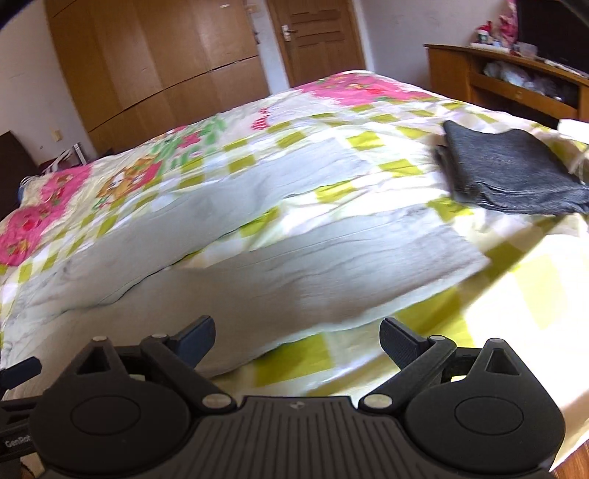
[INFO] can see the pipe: 0
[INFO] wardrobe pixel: (165, 55)
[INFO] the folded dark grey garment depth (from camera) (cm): 26.3
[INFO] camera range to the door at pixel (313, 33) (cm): 216.6
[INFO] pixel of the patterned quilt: (368, 110)
